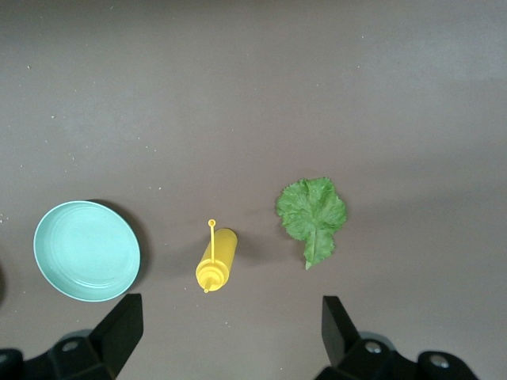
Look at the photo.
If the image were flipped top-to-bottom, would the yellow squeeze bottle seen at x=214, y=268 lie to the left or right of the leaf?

left

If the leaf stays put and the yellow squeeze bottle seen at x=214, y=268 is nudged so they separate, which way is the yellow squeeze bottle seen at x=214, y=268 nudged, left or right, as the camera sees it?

left

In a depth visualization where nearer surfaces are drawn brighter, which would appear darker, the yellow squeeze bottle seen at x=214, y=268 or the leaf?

the leaf

